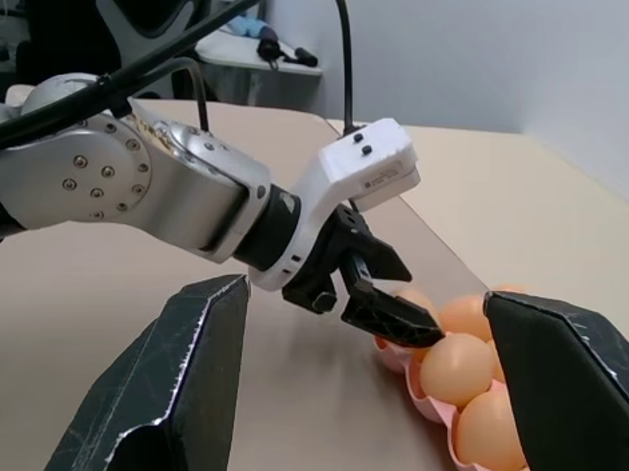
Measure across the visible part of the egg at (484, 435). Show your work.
True size: about 3.7 cm
Endpoints: (475, 399), (494, 470)
Size in pixels = sqrt((494 - 475)^2 + (470 - 399)^2) = 73 px
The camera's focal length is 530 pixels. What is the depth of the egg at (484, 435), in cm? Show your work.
Distance = focal length * true size / size in pixels = 530 * 3.7 / 73 = 26.9 cm
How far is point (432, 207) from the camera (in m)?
0.581
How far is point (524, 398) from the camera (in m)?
0.089
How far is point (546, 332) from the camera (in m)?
0.079
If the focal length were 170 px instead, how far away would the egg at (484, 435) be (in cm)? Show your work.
Distance = focal length * true size / size in pixels = 170 * 3.7 / 73 = 8.6 cm
